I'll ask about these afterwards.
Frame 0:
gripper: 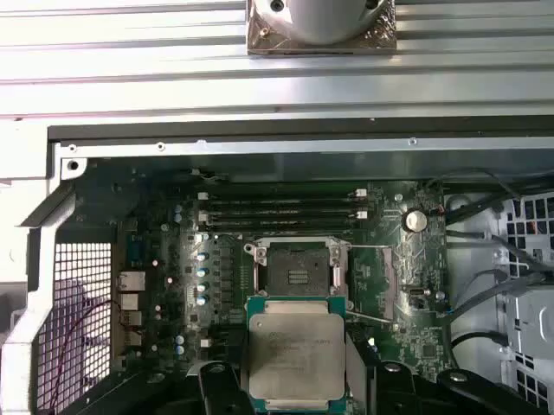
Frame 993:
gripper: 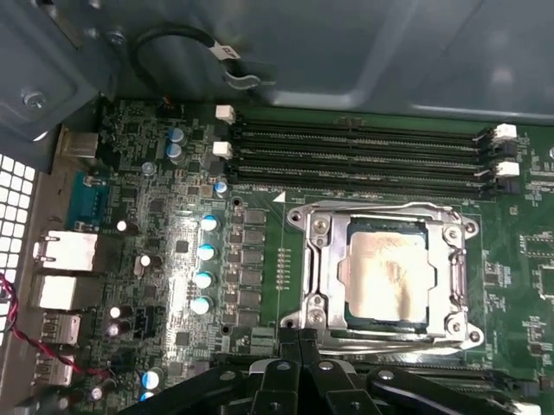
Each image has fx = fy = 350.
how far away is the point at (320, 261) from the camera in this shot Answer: From where the picture was taken, the point at (320, 261) is about 17.5 centimetres away.
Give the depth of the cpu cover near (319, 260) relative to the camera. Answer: Along the camera's viewing axis, the cpu cover near (319, 260) is 17.5 centimetres out.
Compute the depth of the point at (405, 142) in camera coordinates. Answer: The distance between the lens and the point at (405, 142) is 19.1 centimetres.
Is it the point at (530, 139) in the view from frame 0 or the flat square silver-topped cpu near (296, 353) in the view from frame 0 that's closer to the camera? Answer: Looking at the point at (530, 139) in the view from frame 0 and the flat square silver-topped cpu near (296, 353) in the view from frame 0, the camera sits closer to the flat square silver-topped cpu near (296, 353) in the view from frame 0.
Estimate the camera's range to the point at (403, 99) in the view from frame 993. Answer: Relative to the camera, the point at (403, 99) in the view from frame 993 sits at a depth of 18.3 centimetres.
